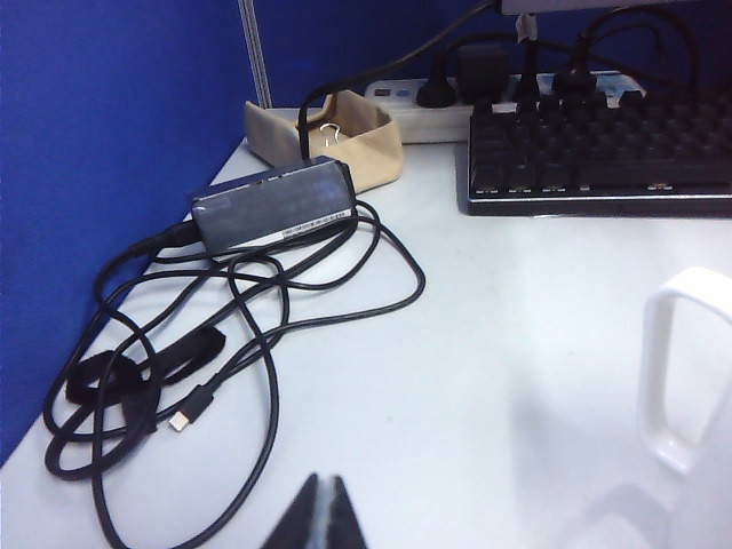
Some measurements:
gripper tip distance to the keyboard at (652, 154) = 38 cm
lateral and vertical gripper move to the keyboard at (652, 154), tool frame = right by 21 cm / down by 3 cm
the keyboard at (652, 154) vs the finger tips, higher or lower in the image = higher
